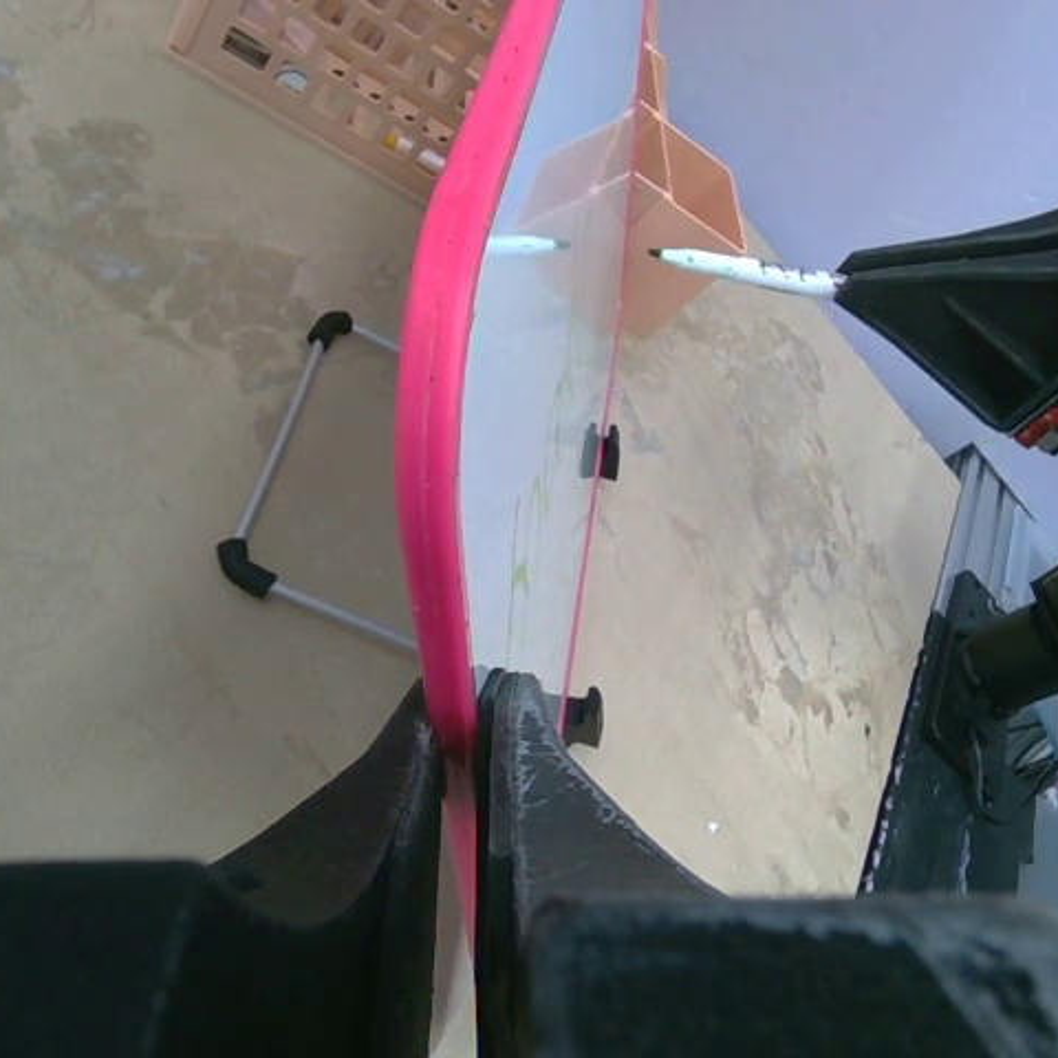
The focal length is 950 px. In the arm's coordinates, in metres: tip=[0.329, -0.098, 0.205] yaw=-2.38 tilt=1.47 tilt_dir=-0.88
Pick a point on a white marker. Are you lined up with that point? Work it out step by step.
White marker: pixel (728, 265)
Where the gripper would land, going straight down: (123, 938)
Offset right in the image ≈ 0.125 m
Offset up in the image ≈ 0.228 m
Image right, in the arm's axes = (cos(yaw), sin(yaw)) = (cos(-2.38), sin(-2.38)) = (-0.724, -0.690)
Image up, in the arm's axes = (-sin(yaw), cos(yaw)) = (0.690, -0.724)
Move = offset right × image right + offset up × image up = 0.125 × (-0.724, -0.690) + 0.228 × (0.690, -0.724) = (0.067, -0.251) m
Goal = tip + move = (0.329, -0.098) + (0.067, -0.251) = (0.396, -0.349) m
Length of the move = √(0.067² + (-0.251)²) = 0.260 m
Lined up (within 0.02 m)? 0.260 ≥ 0.02, so no
